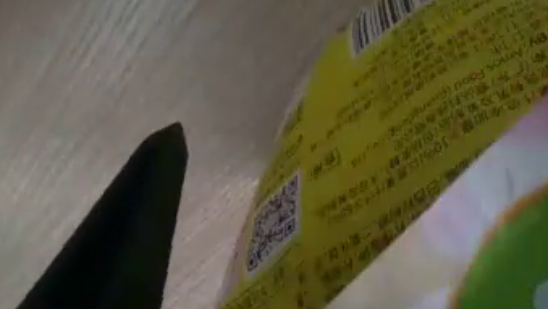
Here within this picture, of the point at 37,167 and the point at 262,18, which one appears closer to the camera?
the point at 262,18

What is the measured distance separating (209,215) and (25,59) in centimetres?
11.6

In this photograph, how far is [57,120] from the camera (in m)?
0.272

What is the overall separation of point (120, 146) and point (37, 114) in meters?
0.045

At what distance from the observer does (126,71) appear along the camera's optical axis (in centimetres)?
25.0

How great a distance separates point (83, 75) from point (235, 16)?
0.082 meters

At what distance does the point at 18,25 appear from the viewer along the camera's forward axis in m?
0.252

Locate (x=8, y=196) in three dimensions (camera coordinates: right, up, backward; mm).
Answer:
(-148, -24, -305)

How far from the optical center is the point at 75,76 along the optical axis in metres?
0.258

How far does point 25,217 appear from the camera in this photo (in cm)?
30.9

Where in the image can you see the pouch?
[521, 207]

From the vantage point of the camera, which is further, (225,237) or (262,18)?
(225,237)

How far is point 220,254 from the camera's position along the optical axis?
0.939 ft

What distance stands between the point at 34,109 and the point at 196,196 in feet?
0.299

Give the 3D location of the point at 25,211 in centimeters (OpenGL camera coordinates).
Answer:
(-14.0, -3.2, -30.6)

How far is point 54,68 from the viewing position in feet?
0.848

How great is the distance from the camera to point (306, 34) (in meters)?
0.221
